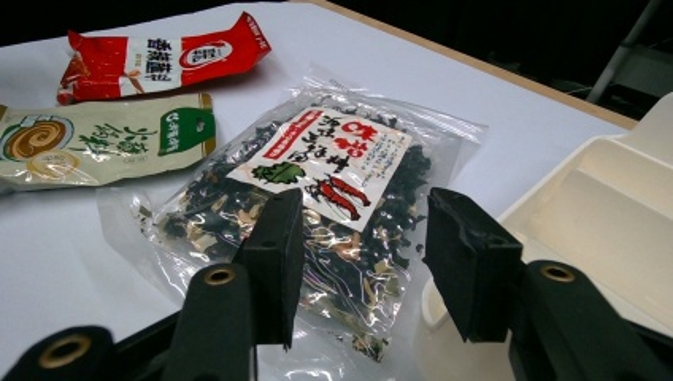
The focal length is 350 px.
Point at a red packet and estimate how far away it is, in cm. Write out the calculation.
Position in the image: (119, 67)
Edges: (68, 67), (268, 42)
Size in pixels = sqrt((268 - 68)^2 + (67 - 42)^2) = 202 px
Real size ≈ 20.3 cm
Distance from the camera = focal length * real size / size in pixels = 350 * 20.3 / 202 = 35.2 cm
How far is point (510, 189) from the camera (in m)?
0.277
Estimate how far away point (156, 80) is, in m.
0.363
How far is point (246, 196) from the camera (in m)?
0.220
